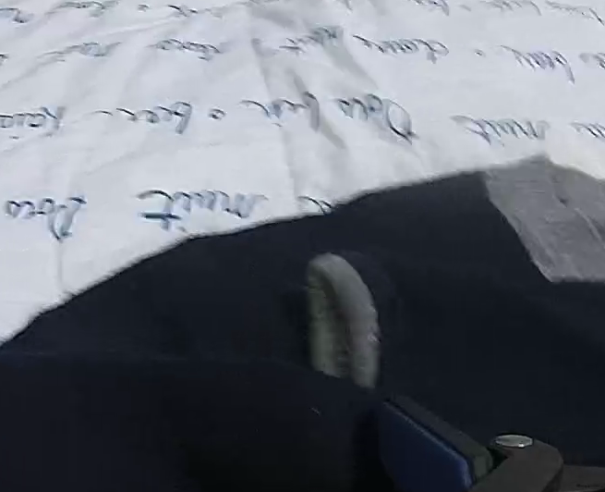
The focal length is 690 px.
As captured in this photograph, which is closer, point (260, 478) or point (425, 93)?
point (260, 478)

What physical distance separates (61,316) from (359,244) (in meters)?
0.100

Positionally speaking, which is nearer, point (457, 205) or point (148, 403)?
point (148, 403)

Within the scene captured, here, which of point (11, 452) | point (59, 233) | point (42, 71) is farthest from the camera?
point (42, 71)

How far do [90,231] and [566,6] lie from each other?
0.329 meters

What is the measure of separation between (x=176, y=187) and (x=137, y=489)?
0.136m

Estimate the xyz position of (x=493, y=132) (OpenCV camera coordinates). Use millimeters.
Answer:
(85, -49, 294)

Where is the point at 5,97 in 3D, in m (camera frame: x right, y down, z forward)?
(-0.144, -0.073, 0.311)

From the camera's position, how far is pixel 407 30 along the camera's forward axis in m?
0.361

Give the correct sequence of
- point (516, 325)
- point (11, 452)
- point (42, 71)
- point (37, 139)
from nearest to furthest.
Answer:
point (11, 452)
point (516, 325)
point (37, 139)
point (42, 71)

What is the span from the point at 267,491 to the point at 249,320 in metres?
0.064

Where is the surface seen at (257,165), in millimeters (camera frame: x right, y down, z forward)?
(-18, -32, 270)

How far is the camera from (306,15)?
0.369m

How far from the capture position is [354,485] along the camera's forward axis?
0.459ft

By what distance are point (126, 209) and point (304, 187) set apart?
0.067 metres

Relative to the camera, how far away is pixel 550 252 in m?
0.230

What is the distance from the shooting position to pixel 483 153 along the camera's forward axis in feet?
0.922

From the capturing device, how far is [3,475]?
0.459 ft

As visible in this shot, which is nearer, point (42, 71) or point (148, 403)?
point (148, 403)

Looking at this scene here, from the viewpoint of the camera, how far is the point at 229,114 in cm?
29.8

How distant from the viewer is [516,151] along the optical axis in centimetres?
28.4

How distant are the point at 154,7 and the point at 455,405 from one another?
303mm

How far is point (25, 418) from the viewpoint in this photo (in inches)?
5.94
